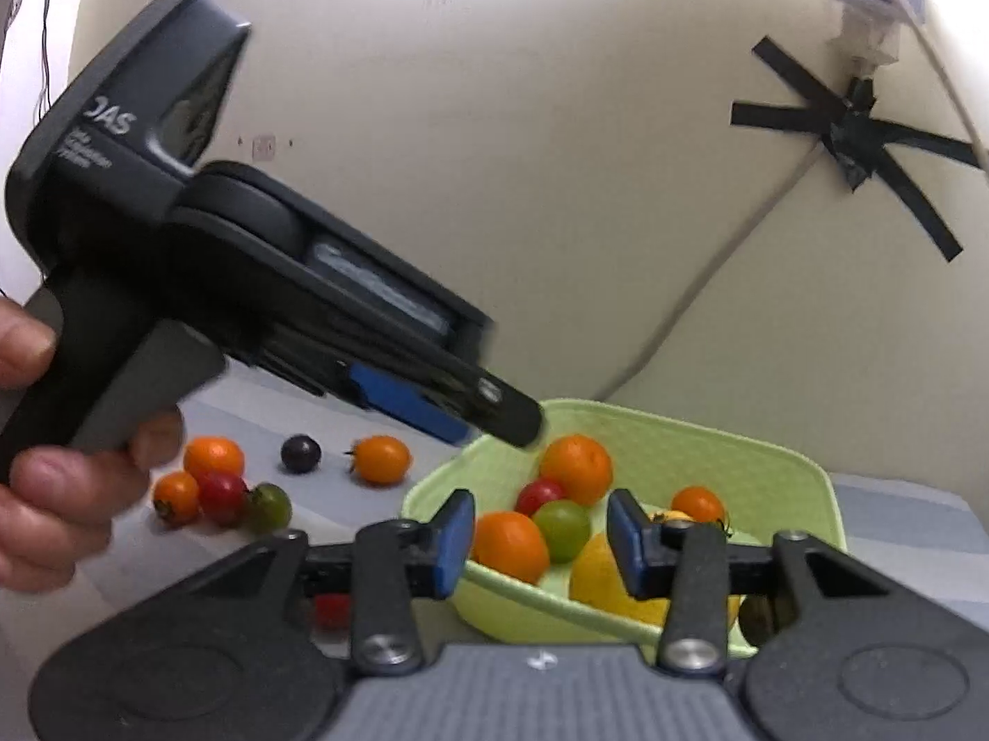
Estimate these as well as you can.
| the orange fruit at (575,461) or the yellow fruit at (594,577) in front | The yellow fruit |
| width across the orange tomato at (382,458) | 3.5 centimeters |
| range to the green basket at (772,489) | 26.1 centimeters |
